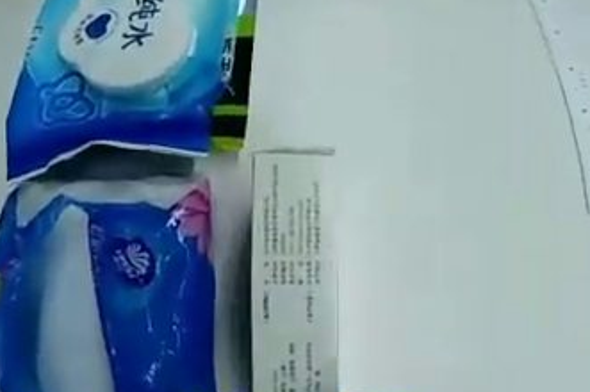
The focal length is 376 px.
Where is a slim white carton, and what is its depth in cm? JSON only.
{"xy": [294, 297], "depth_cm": 11.8}
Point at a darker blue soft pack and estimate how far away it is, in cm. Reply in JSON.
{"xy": [96, 350], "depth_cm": 10.6}
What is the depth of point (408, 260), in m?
0.187
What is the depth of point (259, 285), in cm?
11.9
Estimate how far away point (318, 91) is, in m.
0.194
